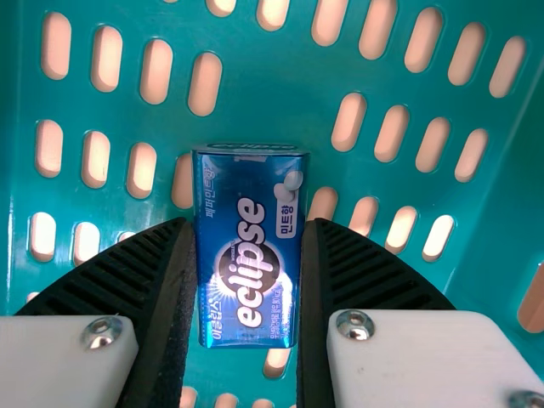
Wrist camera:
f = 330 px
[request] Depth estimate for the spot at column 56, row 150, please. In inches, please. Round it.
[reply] 5
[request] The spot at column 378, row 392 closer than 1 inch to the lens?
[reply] Nope.
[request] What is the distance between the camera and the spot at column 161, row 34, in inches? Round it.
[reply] 5
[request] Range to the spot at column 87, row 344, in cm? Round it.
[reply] 6
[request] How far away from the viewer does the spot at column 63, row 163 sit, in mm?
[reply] 126
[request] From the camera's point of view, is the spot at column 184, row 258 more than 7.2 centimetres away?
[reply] Yep.
